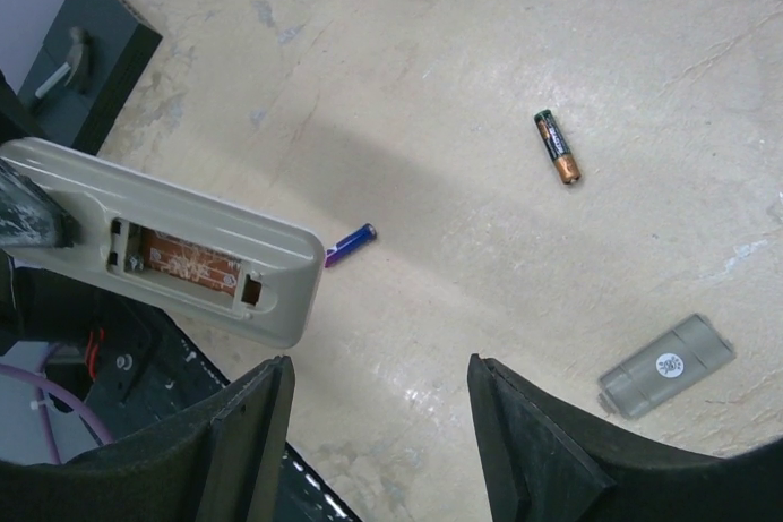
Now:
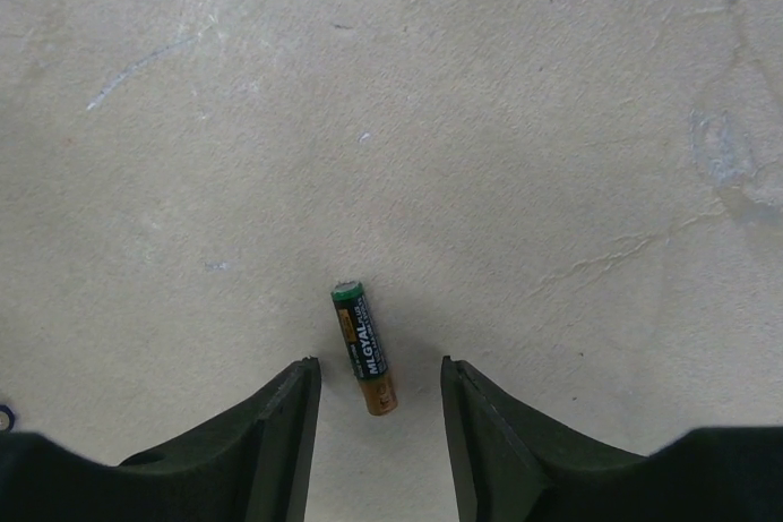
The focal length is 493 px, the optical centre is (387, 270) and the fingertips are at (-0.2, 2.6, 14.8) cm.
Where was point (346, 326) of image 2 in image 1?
[543, 130]
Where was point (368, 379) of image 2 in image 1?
[558, 157]
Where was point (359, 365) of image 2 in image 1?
[552, 149]
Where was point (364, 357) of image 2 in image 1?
[555, 145]
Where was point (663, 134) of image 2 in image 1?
out of view
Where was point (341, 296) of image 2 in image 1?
[538, 115]
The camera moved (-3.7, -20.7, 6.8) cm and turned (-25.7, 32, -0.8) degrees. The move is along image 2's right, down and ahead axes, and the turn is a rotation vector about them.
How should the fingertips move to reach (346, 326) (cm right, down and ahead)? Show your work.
In image 1: (543, 130)
Lens distortion: small
Without the rotation = (543, 130) rotated by (25.7, -32, 0.8) degrees = (263, -164)
Disparity in y = -164 - 326 = -490 px
Pixels from centre = -164 - 270 = -434 px
Depth = (focal length * move down - pixels from centre * move ahead) / disparity = (493 * (-20.7) - (-434) * 6.8) / (-490) = (-10205.1 - (-2951.2)) / (-490) = -7253.9 / (-490) = 14.8 cm
Right of the camera = (x - centre x) * depth / focal length = (346 - 387) * 14.8 / 493 = -1.2 cm
Down from the camera = (y - centre y) * depth / focal length = (326 - 270) * 14.8 / 493 = 1.7 cm
Offset = (right, down, depth) - fingertips = (-1.2, 1.7, 14.8) - (-0.2, 2.6, 14.8) = (-1.0, -0.9, 0.0) cm
If I closed now, would that point be between the fingertips? maybe
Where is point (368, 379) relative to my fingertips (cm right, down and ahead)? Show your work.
In image 1: (558, 157)
Lens distortion: small
Without the rotation = (558, 157) rotated by (25.7, -32, 0.8) degrees = (279, -117)
Disparity in y = -117 - 379 = -496 px
Pixels from centre = -117 - 270 = -387 px
Depth = (focal length * move down - pixels from centre * move ahead) / disparity = (493 * (-20.7) - (-387) * 6.8) / (-496) = (-10205.1 - (-2631.6)) / (-496) = -7573.5 / (-496) = 15.3 cm
Right of the camera = (x - centre x) * depth / focal length = (368 - 387) * 15.3 / 493 = -0.6 cm
Down from the camera = (y - centre y) * depth / focal length = (379 - 270) * 15.3 / 493 = 3.4 cm
Offset = (right, down, depth) - fingertips = (-0.6, 3.4, 15.3) - (-0.2, 2.6, 14.8) = (-0.4, 0.8, 0.5) cm
If I closed now, would that point be between the fingertips? yes
